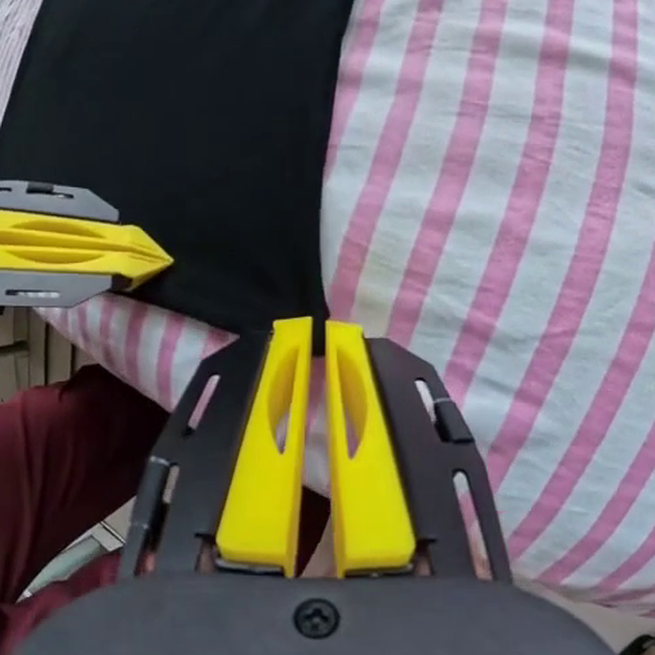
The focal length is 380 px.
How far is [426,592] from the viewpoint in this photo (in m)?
0.05

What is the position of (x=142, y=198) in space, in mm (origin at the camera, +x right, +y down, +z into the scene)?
(-140, -97, 254)

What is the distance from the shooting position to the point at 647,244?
0.14m

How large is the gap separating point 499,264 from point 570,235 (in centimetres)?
3.9

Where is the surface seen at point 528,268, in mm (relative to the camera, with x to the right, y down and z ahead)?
(97, -28, 165)

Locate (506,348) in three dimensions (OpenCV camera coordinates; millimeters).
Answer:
(88, 10, 172)

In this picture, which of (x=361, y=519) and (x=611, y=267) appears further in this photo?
(x=611, y=267)

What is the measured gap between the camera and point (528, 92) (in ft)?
0.51

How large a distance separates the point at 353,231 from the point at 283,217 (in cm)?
4.2

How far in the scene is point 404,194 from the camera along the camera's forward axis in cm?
18.7

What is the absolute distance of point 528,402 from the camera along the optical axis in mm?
169

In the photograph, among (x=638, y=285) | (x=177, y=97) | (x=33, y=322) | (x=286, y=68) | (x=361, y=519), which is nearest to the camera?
(x=361, y=519)

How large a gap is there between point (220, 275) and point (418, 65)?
6.78 inches

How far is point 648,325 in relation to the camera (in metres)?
0.14

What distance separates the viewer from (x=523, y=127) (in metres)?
0.16

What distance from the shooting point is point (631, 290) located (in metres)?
0.14

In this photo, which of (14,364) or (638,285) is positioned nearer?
(638,285)

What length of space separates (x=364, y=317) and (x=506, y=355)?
0.08 m

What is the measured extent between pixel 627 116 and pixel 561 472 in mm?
184

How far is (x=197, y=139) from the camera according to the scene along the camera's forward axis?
0.23 meters

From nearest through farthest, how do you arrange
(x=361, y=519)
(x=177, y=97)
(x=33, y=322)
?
(x=361, y=519) < (x=177, y=97) < (x=33, y=322)

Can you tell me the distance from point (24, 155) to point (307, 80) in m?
0.38
